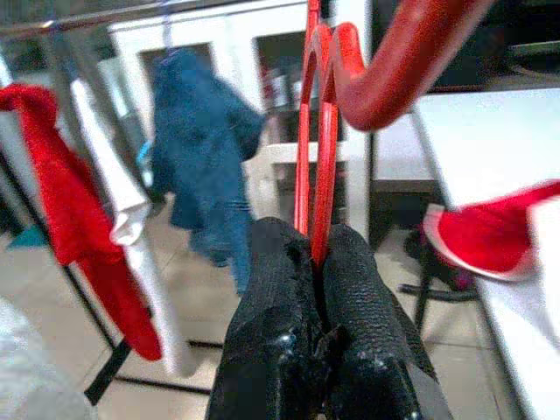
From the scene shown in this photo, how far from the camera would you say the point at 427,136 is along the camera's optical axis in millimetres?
466

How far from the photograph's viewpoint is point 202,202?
58.4 centimetres

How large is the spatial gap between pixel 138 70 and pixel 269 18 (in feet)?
1.343

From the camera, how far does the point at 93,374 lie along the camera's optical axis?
38.43 inches

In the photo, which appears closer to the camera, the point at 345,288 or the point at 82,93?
the point at 345,288

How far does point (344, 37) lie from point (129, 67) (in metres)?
1.093

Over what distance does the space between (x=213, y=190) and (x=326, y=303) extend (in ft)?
1.582

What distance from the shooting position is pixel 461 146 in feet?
1.396

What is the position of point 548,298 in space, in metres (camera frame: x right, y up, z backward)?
(0.150, -0.051, -0.196)

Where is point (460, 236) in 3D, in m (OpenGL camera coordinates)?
(0.129, -0.021, -0.251)

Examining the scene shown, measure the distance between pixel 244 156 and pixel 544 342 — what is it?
0.407 meters

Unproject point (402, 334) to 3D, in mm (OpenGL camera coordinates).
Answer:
(21, -22, -61)

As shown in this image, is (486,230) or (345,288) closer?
(345,288)

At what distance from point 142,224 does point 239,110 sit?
23.4cm

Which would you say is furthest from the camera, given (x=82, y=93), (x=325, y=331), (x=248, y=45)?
(x=248, y=45)

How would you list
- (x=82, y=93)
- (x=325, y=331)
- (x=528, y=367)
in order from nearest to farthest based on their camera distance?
(x=325, y=331)
(x=528, y=367)
(x=82, y=93)

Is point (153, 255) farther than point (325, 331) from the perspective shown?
Yes

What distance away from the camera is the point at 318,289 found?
0.243 feet

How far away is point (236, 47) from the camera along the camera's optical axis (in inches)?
36.11

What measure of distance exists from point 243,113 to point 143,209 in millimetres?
207

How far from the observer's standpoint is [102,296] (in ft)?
2.373

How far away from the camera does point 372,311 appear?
0.203 feet

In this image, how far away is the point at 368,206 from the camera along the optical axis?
110.8 cm
